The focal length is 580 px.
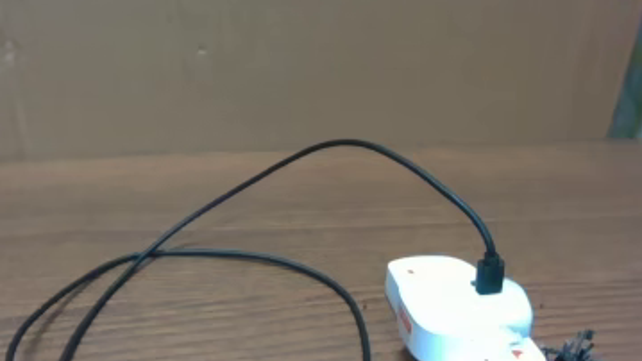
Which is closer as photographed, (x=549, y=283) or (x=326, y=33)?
(x=549, y=283)

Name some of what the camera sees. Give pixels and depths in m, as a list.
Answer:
- socket (467, 344): 0.317 m

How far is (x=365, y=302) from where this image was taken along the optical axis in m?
0.412

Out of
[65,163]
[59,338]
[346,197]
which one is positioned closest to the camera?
[59,338]

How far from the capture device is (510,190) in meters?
0.581

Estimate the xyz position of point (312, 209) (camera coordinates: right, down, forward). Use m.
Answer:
(-0.009, 0.027, 0.528)

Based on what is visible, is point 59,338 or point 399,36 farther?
point 399,36

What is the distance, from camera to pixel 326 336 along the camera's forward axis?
377 mm

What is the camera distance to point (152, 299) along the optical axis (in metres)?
0.399

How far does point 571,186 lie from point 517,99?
5.00 inches

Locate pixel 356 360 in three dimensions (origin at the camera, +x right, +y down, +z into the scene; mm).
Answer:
(21, 110, 361)

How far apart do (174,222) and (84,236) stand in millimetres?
75

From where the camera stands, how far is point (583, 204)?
0.561 m

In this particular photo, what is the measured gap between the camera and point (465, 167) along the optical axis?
0.624 m

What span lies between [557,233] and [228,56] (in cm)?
35.0

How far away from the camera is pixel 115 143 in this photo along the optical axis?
60.7 centimetres

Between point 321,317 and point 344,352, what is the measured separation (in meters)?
0.035

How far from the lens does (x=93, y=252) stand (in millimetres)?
446
